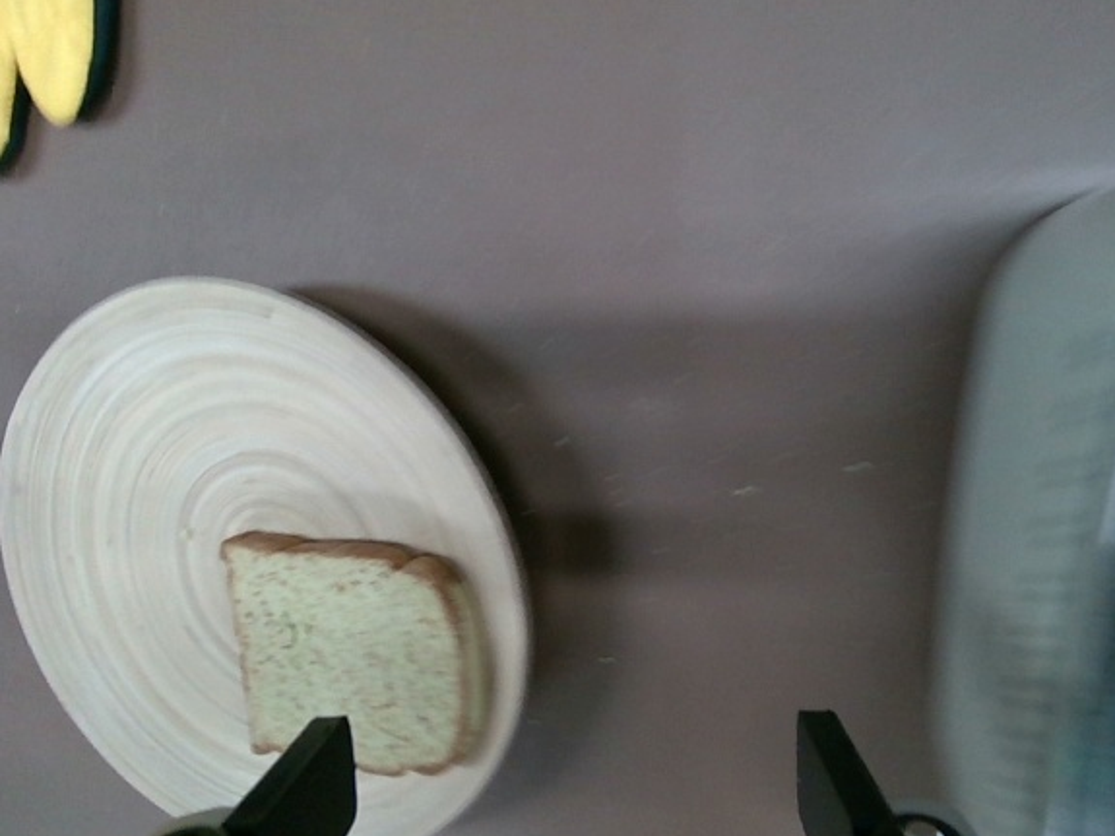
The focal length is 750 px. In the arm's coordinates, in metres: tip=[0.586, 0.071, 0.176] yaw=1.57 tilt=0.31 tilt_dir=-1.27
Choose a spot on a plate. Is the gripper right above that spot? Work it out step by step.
Plate: at (196, 412)
Going straight down, the gripper lands at: (715, 505)
Gap right in the image ~ -0.258 m
Gap up in the image ~ 0.037 m
Image right, in the arm's axes = (cos(yaw), sin(yaw)) = (cos(1.57), sin(1.57)) = (0.001, 1.000)
Image up, in the arm's axes = (-sin(yaw), cos(yaw)) = (-1.000, 0.001)
Move = gap right * image right + gap up * image up = -0.258 * (0.001, 1.000) + 0.037 * (-1.000, 0.001) = (-0.037, -0.258) m
New position = tip + move = (0.586, 0.071) + (-0.037, -0.258) = (0.549, -0.187) m
Length of the move = sqrt((-0.037)**2 + (-0.258)**2) = 0.261 m
Lined up (within 0.02 m)? 0.261 >= 0.02, so no
